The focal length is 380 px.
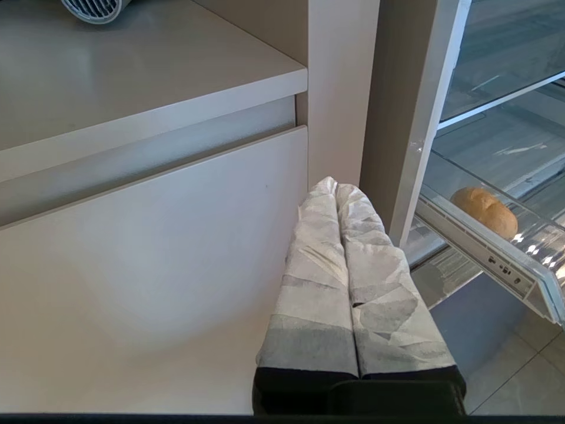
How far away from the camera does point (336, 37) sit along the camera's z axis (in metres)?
0.296

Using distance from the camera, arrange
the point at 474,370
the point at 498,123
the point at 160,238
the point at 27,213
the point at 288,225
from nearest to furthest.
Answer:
the point at 27,213, the point at 160,238, the point at 288,225, the point at 498,123, the point at 474,370

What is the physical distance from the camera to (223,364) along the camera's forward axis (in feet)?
1.588

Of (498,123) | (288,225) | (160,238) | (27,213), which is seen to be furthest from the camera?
(498,123)

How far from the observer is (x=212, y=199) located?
32.3cm

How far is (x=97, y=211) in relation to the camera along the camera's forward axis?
0.902 feet

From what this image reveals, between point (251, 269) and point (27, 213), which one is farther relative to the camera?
point (251, 269)

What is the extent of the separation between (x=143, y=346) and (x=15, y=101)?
0.784 feet

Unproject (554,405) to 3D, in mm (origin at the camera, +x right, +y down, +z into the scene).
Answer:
(849, 604, 1145)

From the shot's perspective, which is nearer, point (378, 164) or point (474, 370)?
point (378, 164)

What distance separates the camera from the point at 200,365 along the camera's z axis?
0.457 metres

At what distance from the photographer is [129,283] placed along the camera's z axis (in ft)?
1.071

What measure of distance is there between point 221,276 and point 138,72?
0.196 meters

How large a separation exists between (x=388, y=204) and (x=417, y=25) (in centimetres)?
20.3

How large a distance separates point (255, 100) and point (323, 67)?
0.063 metres

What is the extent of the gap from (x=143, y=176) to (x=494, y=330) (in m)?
0.954

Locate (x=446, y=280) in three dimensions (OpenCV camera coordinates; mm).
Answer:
(242, 101, 555)

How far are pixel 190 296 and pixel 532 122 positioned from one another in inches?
29.34

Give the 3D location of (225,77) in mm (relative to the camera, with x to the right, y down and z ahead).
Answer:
(-41, -99, 290)

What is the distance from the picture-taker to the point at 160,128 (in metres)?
0.264

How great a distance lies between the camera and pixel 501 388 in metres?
1.186

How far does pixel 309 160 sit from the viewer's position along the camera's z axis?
1.173ft

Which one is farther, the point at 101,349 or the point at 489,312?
the point at 489,312
